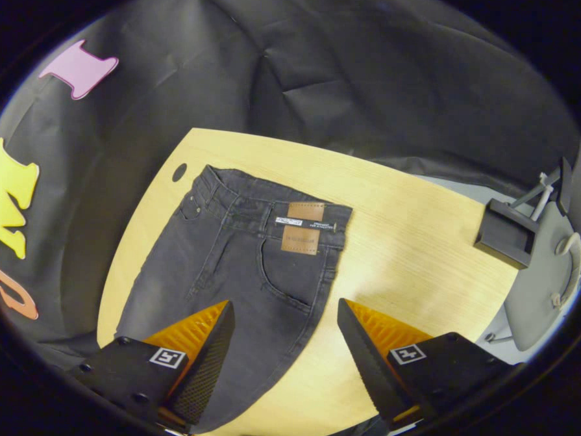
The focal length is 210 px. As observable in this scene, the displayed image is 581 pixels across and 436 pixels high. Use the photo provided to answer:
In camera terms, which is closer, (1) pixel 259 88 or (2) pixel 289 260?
(2) pixel 289 260

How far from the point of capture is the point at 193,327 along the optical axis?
94mm

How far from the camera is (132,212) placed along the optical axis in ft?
1.65

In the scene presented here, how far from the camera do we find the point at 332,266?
19.6cm

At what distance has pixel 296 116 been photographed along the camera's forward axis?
0.83 metres

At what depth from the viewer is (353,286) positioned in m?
0.19

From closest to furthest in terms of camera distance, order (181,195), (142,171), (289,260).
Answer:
(289,260) → (181,195) → (142,171)

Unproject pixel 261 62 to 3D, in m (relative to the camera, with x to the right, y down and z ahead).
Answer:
(-0.098, -0.639, 0.545)

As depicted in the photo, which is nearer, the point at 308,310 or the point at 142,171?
the point at 308,310

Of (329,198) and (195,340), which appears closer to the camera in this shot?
(195,340)

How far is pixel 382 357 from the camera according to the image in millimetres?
65

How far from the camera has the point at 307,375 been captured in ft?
0.52

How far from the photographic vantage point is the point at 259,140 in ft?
1.12

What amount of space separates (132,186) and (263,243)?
512 mm

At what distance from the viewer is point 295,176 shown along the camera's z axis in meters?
0.27

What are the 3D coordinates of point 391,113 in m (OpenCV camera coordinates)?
(0.423, -0.489, 0.687)

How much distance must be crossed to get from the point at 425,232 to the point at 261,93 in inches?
29.81

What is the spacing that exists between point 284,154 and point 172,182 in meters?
0.30

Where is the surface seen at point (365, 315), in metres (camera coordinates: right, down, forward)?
(0.047, 0.068, 0.111)

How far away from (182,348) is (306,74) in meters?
0.91

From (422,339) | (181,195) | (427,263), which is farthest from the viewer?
(181,195)

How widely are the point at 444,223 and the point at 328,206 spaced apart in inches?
4.97

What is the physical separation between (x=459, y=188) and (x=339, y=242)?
1024 millimetres
